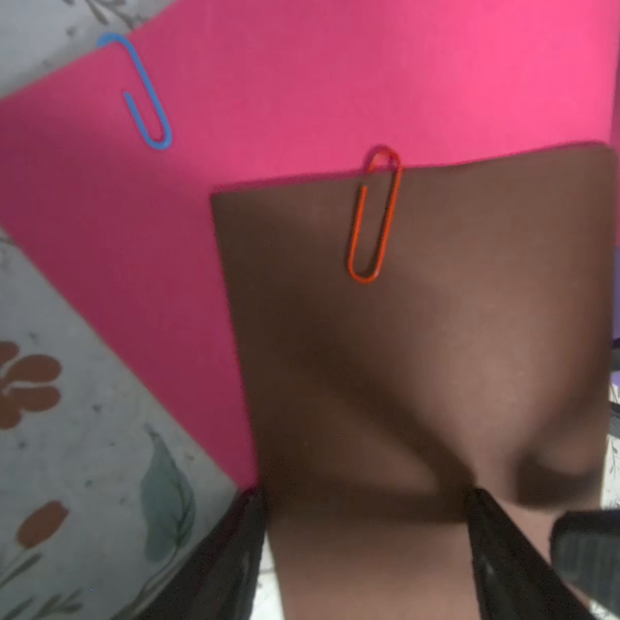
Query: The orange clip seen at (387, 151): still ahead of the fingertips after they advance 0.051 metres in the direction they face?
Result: No
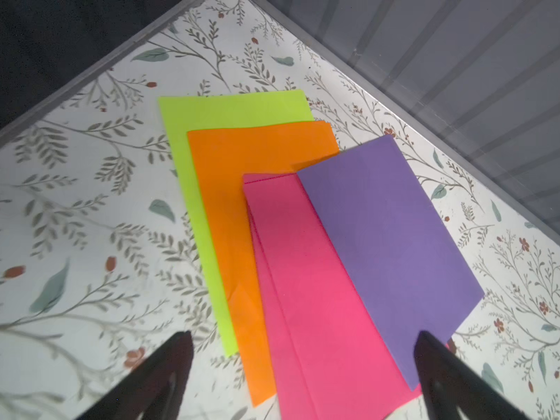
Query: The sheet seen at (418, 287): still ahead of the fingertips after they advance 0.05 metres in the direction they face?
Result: Yes
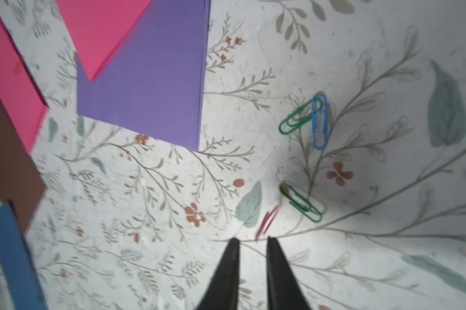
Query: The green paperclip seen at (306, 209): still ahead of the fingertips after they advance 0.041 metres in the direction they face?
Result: No
